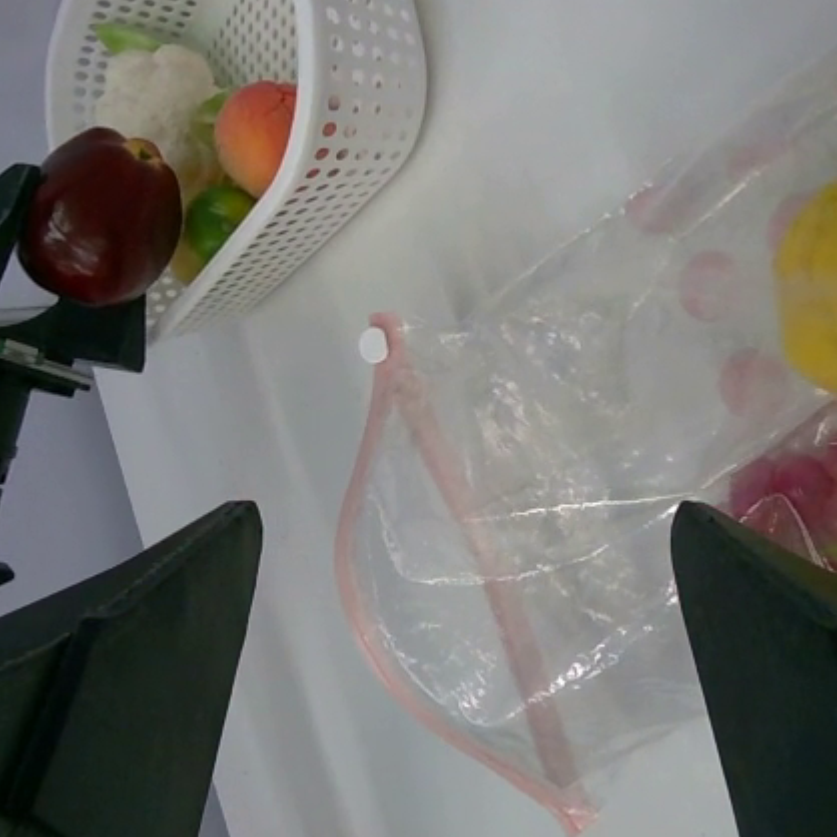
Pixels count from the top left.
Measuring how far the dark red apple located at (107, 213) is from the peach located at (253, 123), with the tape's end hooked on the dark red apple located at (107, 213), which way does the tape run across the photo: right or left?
right
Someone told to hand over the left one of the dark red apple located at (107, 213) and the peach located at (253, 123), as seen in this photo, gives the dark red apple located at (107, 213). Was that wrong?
no
